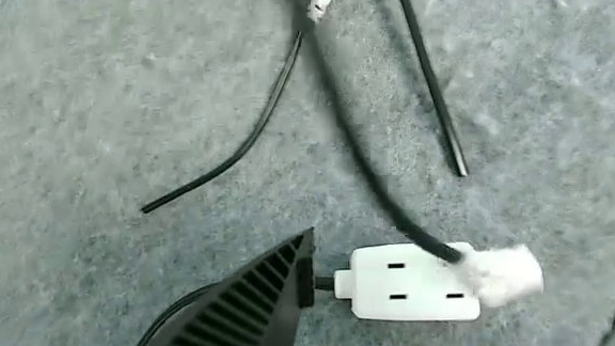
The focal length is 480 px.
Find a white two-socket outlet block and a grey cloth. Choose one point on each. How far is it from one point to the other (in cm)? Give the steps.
White two-socket outlet block: pixel (394, 282), depth ~ 18.9 cm
Grey cloth: pixel (142, 30), depth ~ 26.1 cm
Offset in the image plane ~ 17.5 cm
Depth offset = 26.1 - 18.9 = 7.2 cm
Straight-line distance = sqrt(offset in the image plane**2 + depth offset**2) = sqrt(17.5**2 + 7.2**2) = 18.9 cm
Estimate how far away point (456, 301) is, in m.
0.184
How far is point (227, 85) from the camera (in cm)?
24.4
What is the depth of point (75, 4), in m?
0.273
